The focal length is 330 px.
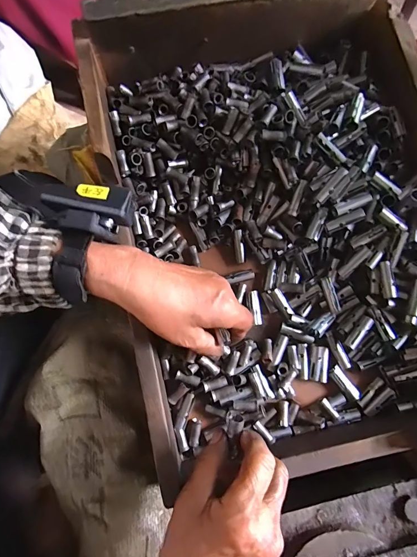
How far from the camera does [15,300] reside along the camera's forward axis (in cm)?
27.9

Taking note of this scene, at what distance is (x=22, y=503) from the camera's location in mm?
497

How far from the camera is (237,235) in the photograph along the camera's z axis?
36.2cm

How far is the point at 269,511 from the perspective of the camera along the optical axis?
0.707ft

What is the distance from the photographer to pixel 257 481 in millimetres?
215

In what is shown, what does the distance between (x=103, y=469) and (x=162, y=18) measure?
0.447 metres

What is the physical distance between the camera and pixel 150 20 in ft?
1.055

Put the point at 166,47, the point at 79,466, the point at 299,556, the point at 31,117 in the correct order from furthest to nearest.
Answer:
1. the point at 31,117
2. the point at 166,47
3. the point at 79,466
4. the point at 299,556

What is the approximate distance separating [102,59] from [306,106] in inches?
8.68

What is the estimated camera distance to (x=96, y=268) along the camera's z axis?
0.253m

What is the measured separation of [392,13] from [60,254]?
40.6 cm

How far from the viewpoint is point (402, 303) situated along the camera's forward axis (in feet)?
1.091

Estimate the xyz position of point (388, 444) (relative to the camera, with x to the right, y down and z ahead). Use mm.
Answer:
(160, 147, 287)

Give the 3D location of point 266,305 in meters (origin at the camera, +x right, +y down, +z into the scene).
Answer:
(0.064, 0.030, 0.358)

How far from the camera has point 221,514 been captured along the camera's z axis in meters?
0.205

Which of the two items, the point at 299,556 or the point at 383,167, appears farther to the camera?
the point at 383,167

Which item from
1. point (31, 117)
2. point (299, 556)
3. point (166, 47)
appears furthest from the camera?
point (31, 117)

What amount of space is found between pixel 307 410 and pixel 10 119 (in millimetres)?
628

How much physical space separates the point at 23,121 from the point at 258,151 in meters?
0.442

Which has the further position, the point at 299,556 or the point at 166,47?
the point at 166,47

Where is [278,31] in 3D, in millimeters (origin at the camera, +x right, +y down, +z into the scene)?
(77, -273, 370)

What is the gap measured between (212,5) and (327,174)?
196 millimetres

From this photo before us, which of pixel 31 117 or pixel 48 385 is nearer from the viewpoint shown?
pixel 48 385
